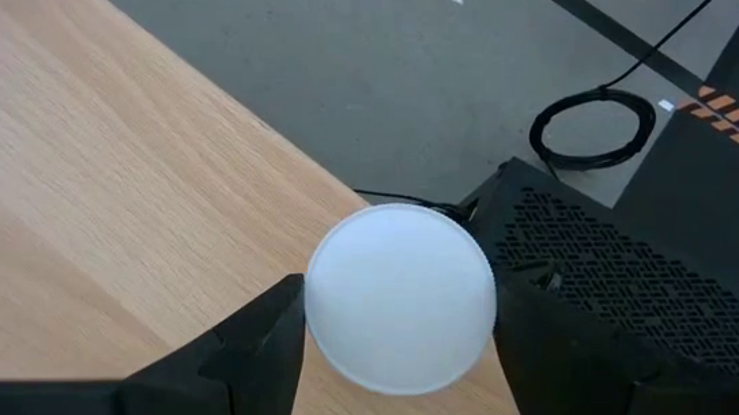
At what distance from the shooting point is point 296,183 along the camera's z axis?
0.18m

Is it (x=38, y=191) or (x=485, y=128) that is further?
(x=485, y=128)

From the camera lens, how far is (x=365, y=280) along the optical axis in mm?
104

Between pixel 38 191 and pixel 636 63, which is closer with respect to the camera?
pixel 38 191

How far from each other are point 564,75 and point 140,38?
4.527ft

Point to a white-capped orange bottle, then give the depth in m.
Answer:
(400, 298), 0.104 m

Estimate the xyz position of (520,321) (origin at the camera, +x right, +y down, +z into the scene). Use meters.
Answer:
(0.030, 0.023, 0.089)

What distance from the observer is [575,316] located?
3.19 inches

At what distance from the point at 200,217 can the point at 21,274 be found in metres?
0.07

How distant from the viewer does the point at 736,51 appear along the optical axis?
1398 millimetres

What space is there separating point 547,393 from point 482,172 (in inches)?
47.23

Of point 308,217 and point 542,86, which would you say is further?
point 542,86

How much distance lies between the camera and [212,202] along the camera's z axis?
0.562ft

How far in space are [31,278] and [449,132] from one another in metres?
1.18

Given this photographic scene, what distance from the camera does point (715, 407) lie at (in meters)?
0.05

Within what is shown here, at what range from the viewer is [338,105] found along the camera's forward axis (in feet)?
4.08

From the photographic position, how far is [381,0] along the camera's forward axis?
1347 millimetres

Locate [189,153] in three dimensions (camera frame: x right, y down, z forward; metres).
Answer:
(-0.072, -0.022, 0.175)
